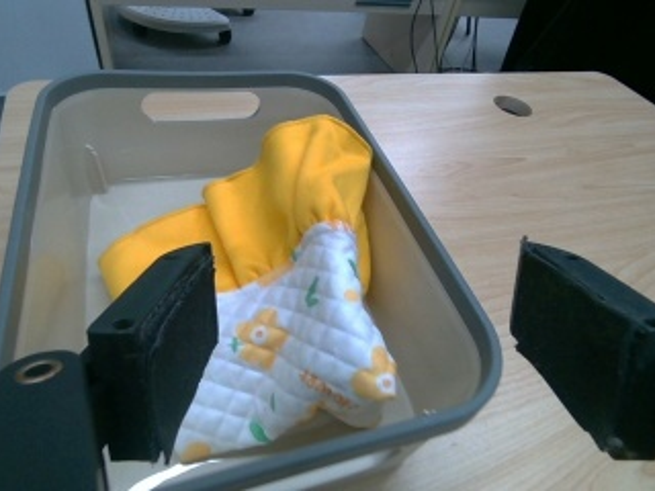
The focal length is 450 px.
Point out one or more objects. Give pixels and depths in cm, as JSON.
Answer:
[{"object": "grey plastic bin", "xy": [459, 307], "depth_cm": 21.1}]

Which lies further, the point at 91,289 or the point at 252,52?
the point at 252,52

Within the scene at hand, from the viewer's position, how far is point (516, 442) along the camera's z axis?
0.256 metres

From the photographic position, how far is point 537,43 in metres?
1.257

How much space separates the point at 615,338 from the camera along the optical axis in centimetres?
7.2

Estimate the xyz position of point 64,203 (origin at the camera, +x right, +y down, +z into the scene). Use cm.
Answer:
(-15.8, -2.5, 26.2)

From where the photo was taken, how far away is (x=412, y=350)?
0.251 meters

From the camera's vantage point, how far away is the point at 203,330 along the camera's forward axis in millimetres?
90

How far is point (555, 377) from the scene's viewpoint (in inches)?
3.44

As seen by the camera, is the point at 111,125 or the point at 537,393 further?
the point at 111,125

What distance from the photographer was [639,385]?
0.070 m

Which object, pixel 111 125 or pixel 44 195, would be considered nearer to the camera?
pixel 44 195

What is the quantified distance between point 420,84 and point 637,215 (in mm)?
279

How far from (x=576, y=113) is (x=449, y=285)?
1.560 ft

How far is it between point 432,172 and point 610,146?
0.842 ft

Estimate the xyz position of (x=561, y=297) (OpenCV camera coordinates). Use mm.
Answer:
(44, 10, 85)

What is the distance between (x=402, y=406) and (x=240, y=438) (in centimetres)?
9.5

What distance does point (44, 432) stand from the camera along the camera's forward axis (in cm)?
5.2
